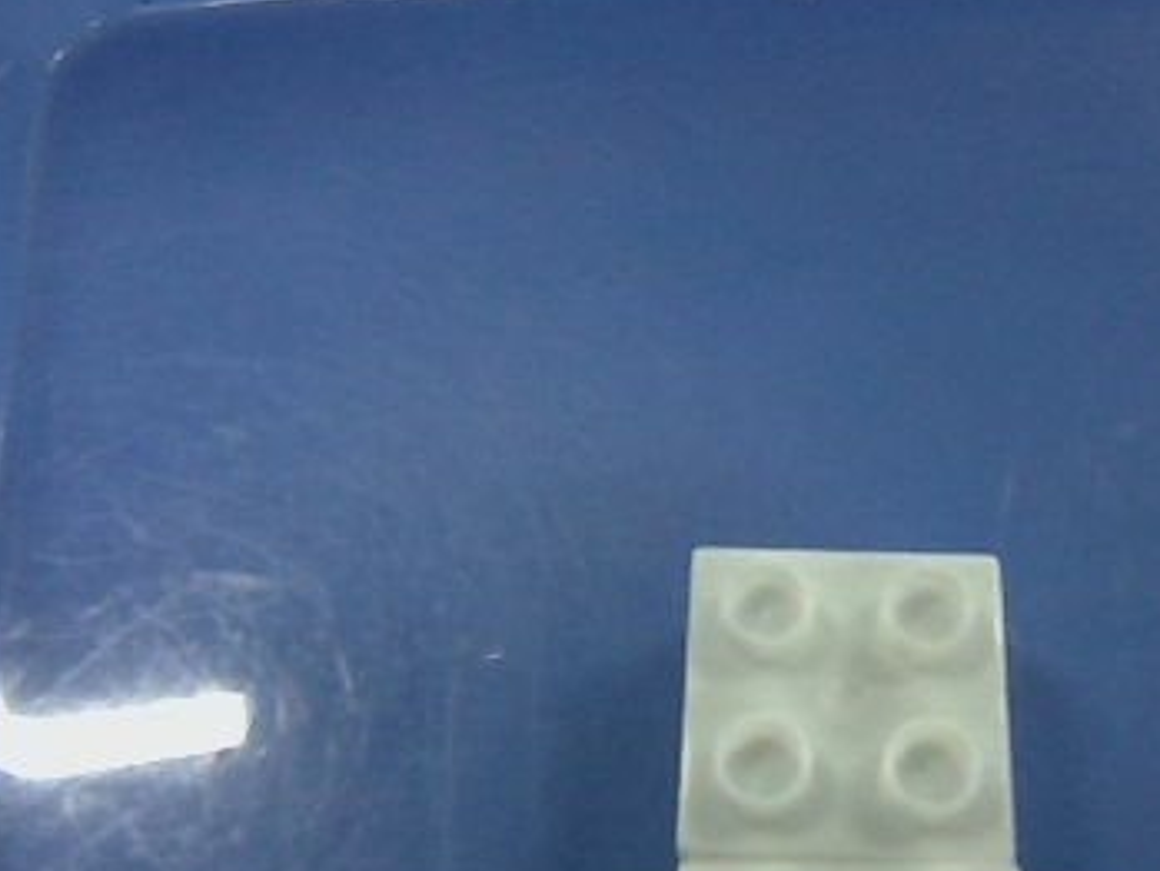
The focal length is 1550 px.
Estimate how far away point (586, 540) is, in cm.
18.4
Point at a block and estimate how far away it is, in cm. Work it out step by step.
Location: (845, 673)
Edges: (686, 704), (1005, 704)
Apparent span = 1005 − 686 = 319 px
Actual span ≈ 3.1 cm
Depth = focal length × actual span ÷ apparent span = 1550 × 3.1 ÷ 319 = 15.1 cm
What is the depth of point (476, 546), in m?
0.184
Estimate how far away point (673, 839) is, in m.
0.166
